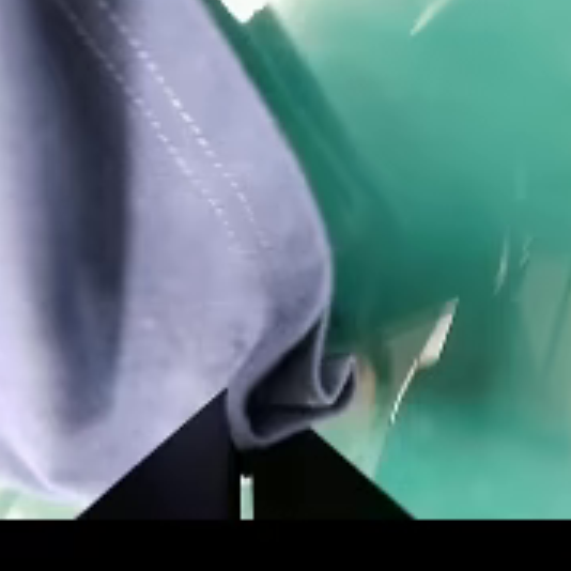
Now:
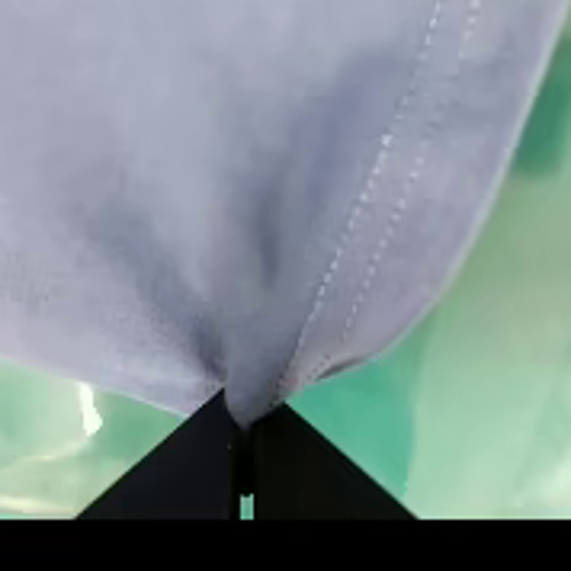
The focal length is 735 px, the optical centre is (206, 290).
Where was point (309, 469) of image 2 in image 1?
on the gripper
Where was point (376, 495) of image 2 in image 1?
on the gripper
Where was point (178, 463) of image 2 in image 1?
on the gripper
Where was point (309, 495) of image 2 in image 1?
on the gripper
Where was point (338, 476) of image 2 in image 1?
on the gripper
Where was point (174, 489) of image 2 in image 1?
on the gripper
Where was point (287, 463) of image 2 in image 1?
on the gripper
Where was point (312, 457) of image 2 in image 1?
on the gripper
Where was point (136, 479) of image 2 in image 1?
on the gripper
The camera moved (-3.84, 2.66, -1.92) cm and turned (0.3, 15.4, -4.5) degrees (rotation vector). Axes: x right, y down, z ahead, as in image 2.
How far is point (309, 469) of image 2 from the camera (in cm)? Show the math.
Same point in image 1: it moves with the camera, so can't triangulate
Depth by eye ≈ 12.2 cm
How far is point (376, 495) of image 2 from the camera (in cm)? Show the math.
Same point in image 1: it moves with the camera, so can't triangulate
Depth by eye ≈ 11.3 cm
